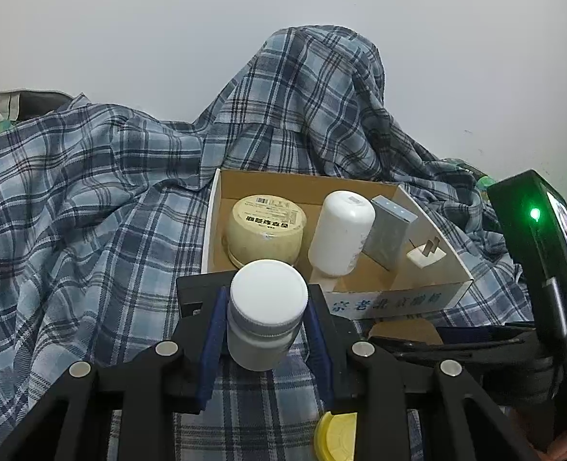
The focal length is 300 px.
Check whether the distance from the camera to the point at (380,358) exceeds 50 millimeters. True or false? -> true
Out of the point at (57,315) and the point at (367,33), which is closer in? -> the point at (57,315)
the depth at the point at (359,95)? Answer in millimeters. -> 357 millimeters
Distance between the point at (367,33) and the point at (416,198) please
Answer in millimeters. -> 305 millimeters
